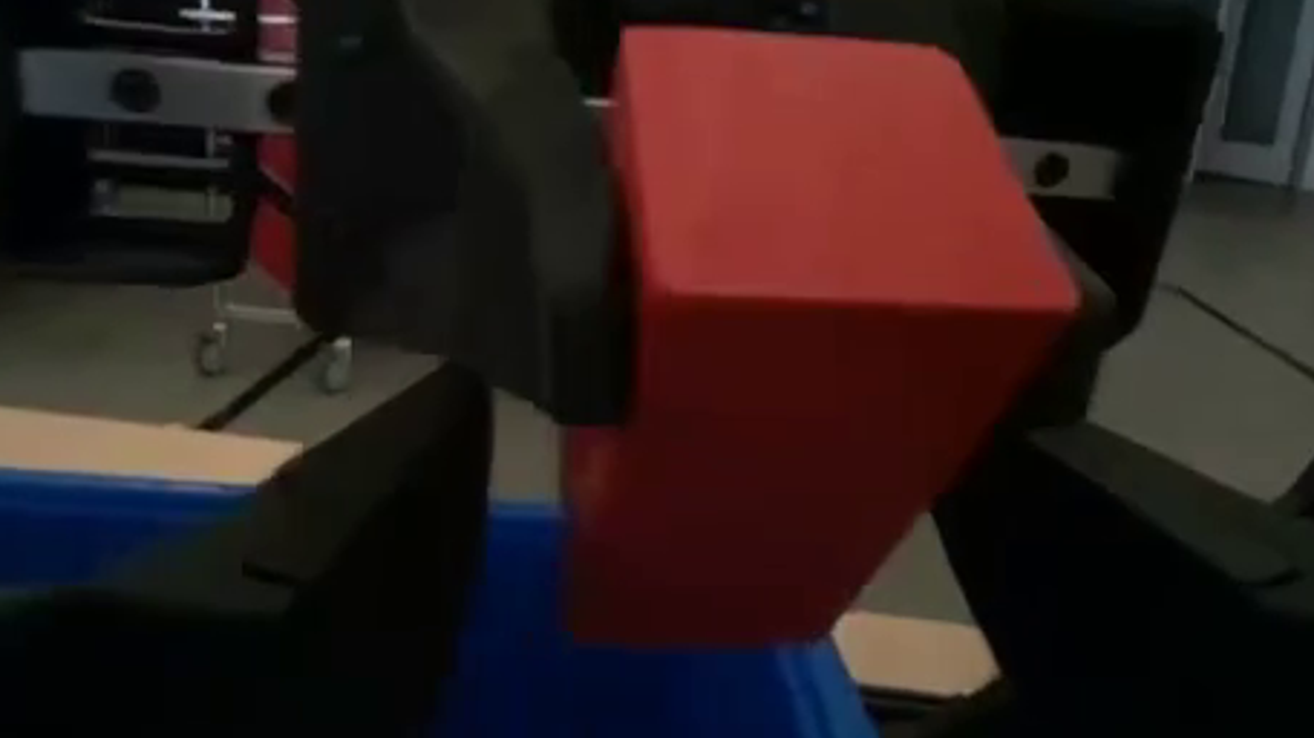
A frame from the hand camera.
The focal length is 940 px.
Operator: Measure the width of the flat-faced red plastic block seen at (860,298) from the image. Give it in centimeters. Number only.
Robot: 3.0
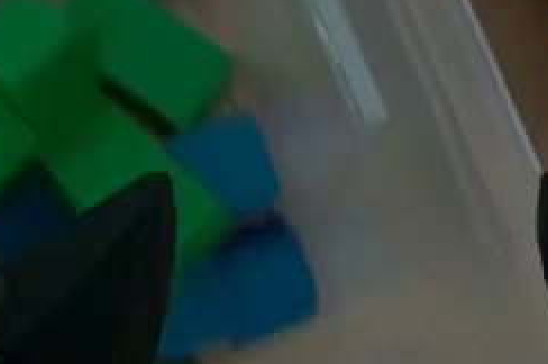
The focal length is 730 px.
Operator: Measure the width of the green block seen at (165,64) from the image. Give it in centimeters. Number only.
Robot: 3.0
